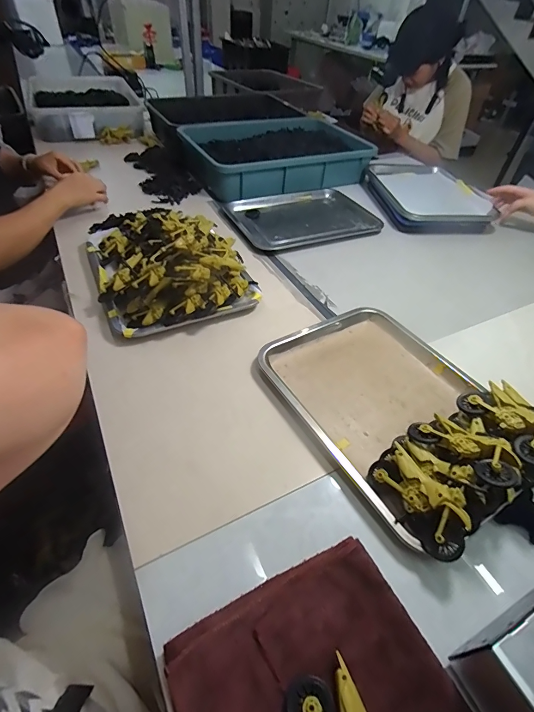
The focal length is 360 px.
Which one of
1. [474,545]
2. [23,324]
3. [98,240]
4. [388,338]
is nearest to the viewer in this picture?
[23,324]

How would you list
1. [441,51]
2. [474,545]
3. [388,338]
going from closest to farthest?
[474,545] → [388,338] → [441,51]

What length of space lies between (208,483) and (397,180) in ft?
3.497

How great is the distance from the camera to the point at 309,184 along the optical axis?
105.6 cm

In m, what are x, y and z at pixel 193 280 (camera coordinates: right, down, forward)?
(-0.119, -0.121, 0.584)

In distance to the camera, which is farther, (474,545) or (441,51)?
(441,51)

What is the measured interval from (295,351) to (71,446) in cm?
79.5

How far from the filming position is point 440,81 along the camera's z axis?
1.359 m

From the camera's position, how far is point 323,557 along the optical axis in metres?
0.364

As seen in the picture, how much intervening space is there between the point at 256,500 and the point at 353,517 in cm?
11.0

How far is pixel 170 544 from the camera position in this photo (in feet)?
1.235

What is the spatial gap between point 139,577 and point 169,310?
36.9cm

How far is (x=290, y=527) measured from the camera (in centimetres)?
39.5

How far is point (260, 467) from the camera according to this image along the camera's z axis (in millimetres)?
443

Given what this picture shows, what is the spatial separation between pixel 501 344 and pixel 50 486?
1.143 metres

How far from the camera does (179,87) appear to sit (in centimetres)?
197.0

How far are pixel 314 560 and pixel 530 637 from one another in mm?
176

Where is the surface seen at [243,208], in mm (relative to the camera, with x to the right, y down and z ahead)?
(-61, -387, 946)

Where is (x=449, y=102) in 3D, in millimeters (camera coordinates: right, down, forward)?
(676, -940, 1341)

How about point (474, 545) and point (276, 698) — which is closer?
point (276, 698)

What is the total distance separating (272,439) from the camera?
1.540ft

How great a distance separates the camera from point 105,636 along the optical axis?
43.8 cm

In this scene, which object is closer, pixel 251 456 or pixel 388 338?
pixel 251 456
